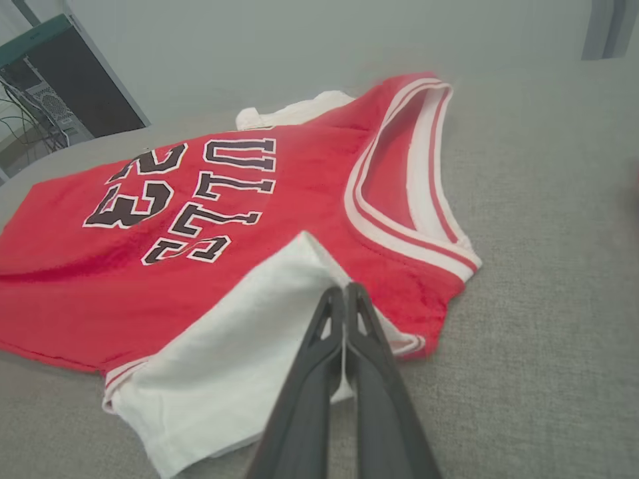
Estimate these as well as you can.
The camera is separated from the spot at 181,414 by 13.6 centimetres.
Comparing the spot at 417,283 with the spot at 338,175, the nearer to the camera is the spot at 417,283.
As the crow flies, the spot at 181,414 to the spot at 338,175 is 16.5 centimetres.
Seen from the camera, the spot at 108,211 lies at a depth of 26.8 centimetres.
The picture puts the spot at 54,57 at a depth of 109.8 centimetres.
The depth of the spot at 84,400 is 19.1 centimetres.
